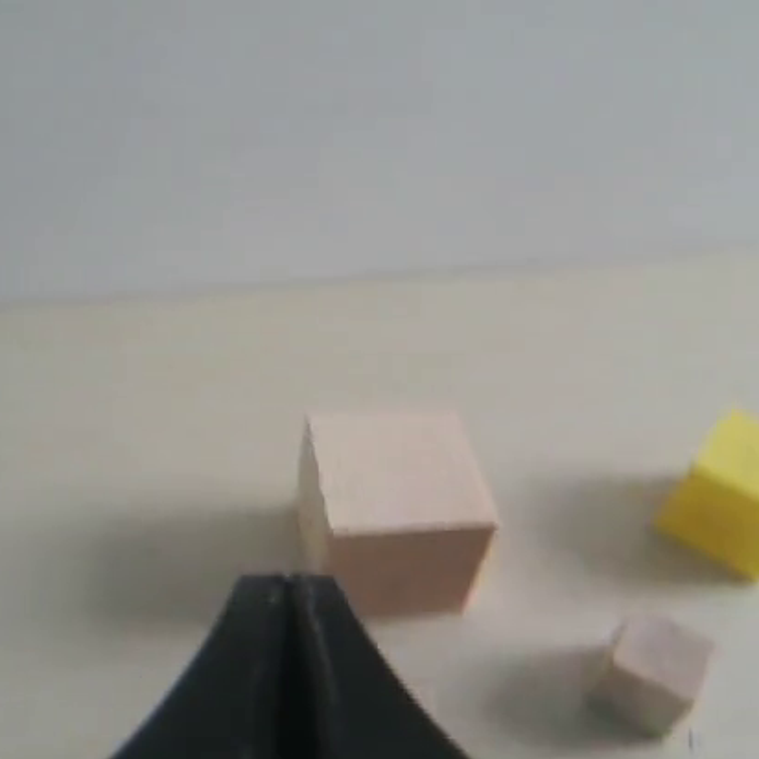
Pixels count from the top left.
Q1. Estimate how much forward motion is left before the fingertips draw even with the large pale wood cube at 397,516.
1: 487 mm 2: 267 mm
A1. 2: 267 mm

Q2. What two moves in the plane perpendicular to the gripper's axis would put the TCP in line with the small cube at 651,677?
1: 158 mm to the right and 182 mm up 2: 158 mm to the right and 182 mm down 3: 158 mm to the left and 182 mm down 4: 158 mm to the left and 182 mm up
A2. 2: 158 mm to the right and 182 mm down

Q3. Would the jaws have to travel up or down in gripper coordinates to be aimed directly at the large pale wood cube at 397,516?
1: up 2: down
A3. 2: down

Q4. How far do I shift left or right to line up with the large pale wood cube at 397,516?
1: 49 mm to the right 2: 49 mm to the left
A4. 1: 49 mm to the right

